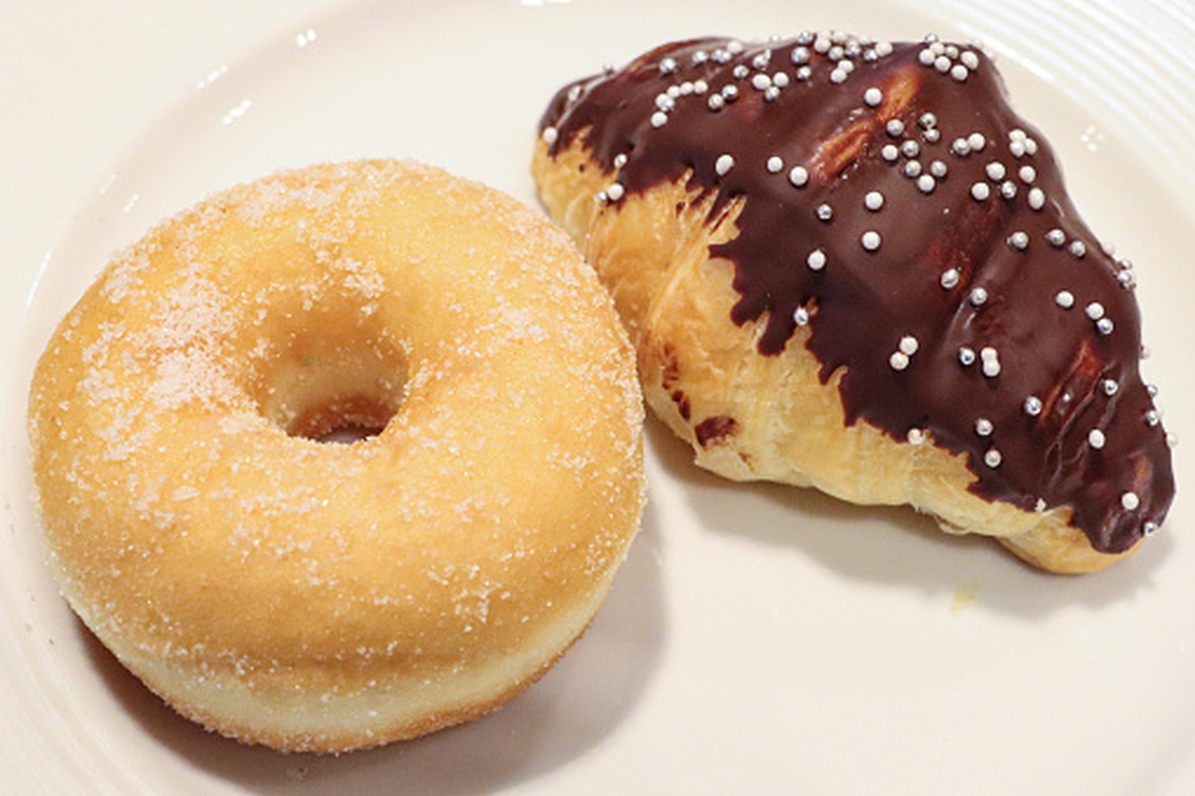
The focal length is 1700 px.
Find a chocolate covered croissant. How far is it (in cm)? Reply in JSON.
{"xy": [867, 287], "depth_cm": 24.0}
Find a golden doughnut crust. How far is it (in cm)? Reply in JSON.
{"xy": [369, 517], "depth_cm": 21.5}
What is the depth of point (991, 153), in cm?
24.7
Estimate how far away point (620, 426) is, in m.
0.231
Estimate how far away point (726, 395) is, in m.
0.252
